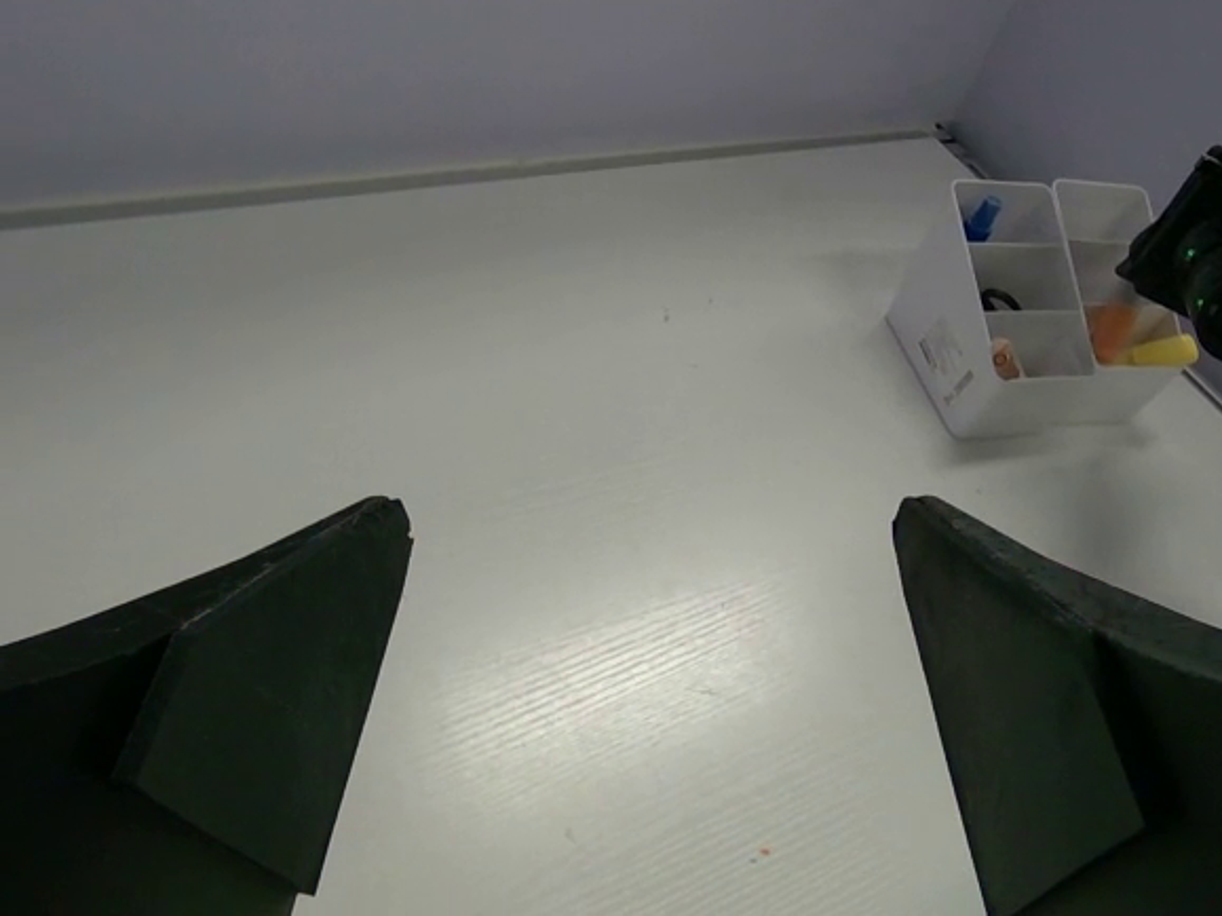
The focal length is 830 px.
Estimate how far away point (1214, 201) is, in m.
0.51
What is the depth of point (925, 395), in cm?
65.9
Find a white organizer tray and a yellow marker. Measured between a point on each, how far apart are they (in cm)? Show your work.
White organizer tray: at (1058, 241), depth ≈ 63.8 cm
Yellow marker: at (1174, 351), depth ≈ 64.0 cm
Difference in the image plane ≈ 12.6 cm
Depth difference = 64.0 - 63.8 = 0.2 cm
Distance = sqrt(difference in the image plane^2 + depth difference^2) = sqrt(12.6^2 + 0.2^2) = 12.6 cm
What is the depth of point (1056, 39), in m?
0.87
